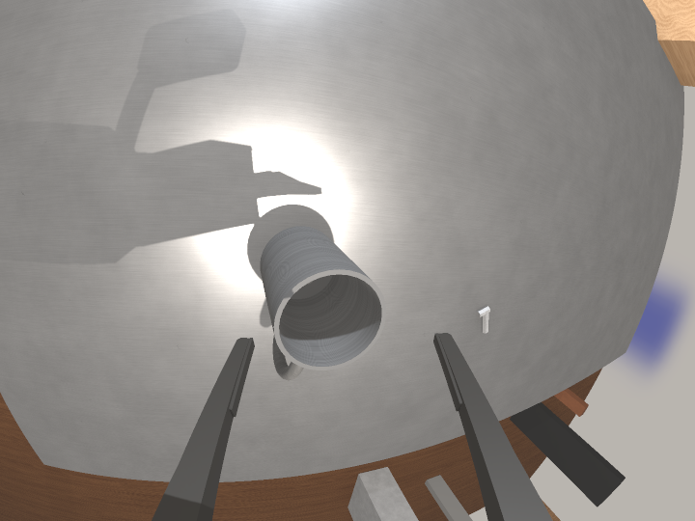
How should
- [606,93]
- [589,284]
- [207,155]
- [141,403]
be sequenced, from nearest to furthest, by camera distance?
[207,155] < [141,403] < [606,93] < [589,284]

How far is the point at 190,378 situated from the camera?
0.903 feet

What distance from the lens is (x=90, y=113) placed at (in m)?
0.170

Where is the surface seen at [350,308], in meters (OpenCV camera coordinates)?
(0.003, 0.036, 0.236)

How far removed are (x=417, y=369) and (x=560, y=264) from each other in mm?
283

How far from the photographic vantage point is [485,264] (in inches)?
13.85

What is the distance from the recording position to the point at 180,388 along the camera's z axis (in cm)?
27.5

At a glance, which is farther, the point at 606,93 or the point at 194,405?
the point at 606,93

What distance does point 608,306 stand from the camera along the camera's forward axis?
56.0 centimetres

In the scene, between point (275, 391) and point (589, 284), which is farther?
point (589, 284)

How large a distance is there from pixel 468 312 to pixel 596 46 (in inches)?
19.19

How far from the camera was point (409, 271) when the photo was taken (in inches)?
12.47

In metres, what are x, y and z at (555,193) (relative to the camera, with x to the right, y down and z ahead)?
(0.288, -0.093, 0.360)

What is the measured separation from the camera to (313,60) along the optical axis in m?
0.218

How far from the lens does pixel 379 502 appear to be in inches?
66.52

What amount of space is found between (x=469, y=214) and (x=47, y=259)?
42.4 cm

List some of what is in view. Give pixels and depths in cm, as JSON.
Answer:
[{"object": "mug", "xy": [321, 307], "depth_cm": 26.3}, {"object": "hex key", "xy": [485, 317], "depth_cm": 37.5}]

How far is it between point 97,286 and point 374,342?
24.1 centimetres
